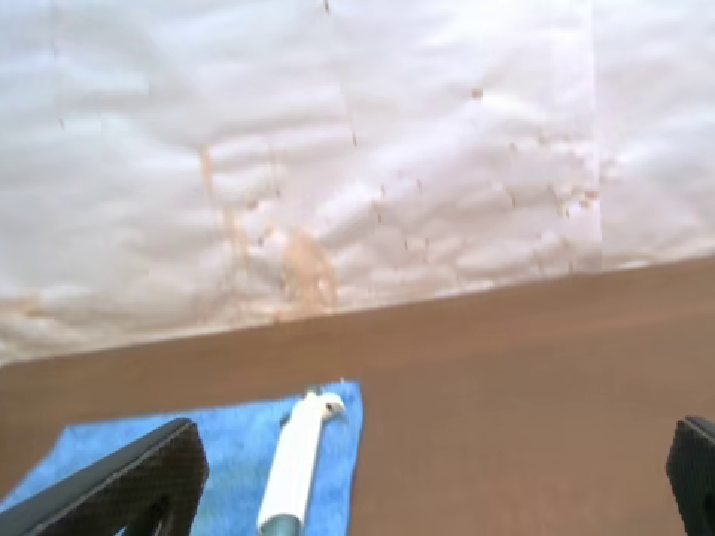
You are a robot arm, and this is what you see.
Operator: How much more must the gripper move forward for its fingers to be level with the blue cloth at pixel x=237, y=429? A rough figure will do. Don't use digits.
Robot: Twenty-four centimetres
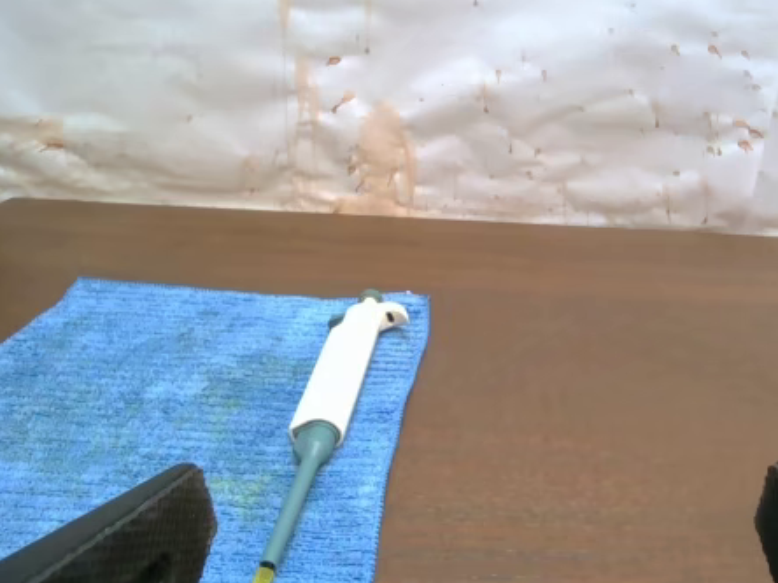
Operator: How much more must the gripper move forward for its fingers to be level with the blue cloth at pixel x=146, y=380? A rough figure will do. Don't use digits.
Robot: Twenty-one centimetres
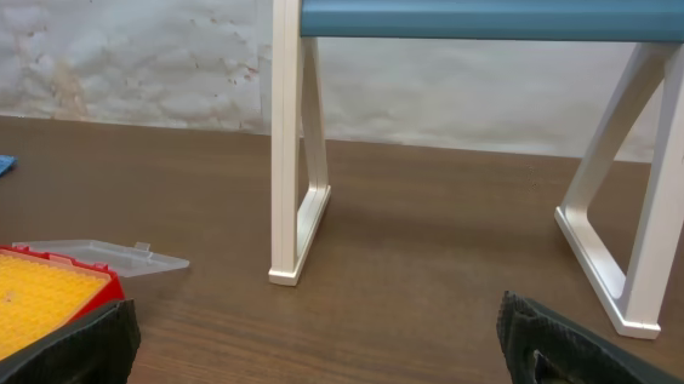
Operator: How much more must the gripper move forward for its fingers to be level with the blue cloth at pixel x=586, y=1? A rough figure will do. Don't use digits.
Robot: Twenty-two centimetres
